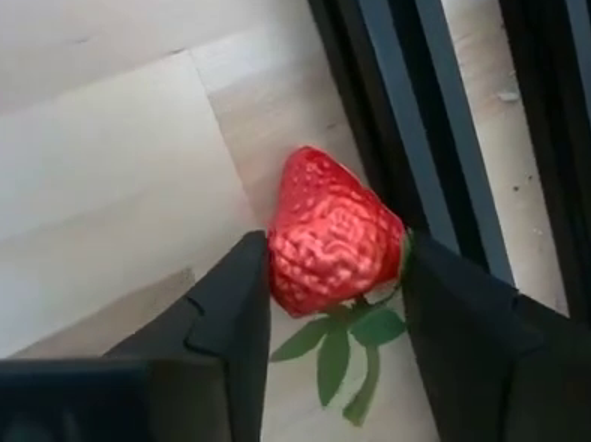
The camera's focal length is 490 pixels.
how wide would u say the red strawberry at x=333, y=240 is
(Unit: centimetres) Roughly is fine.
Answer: 3 centimeters
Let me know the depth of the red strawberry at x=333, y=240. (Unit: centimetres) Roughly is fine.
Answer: 9 centimeters
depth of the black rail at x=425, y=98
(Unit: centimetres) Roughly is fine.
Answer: 10 centimeters
